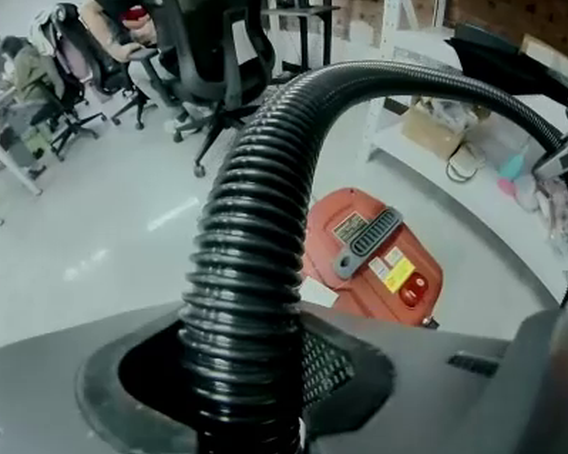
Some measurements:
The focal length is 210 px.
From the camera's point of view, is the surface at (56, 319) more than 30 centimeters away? yes
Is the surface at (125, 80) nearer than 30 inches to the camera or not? no
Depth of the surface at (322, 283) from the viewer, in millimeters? 335 millimeters
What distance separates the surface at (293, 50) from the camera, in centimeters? 154.0 centimeters
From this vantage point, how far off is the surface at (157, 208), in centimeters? 94.3 centimeters
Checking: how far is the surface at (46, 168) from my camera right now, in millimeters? 1170 millimeters
